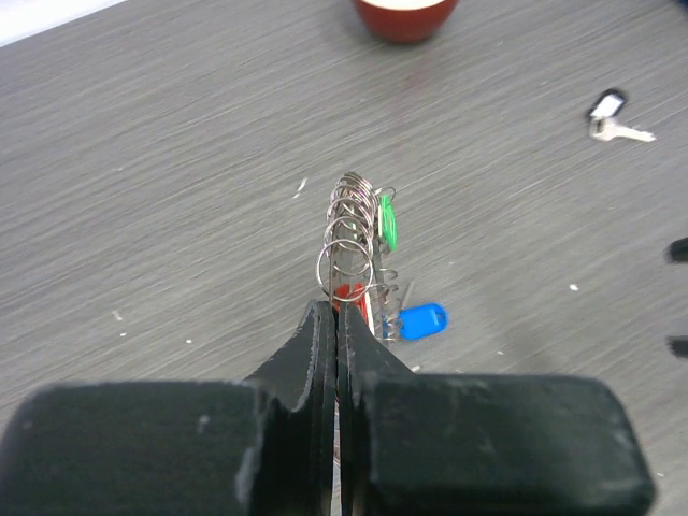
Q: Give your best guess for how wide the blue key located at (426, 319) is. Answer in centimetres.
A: 2.1cm
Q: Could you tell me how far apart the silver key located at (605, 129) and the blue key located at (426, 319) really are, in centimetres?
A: 24.6cm
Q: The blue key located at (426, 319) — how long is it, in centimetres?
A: 3.4cm
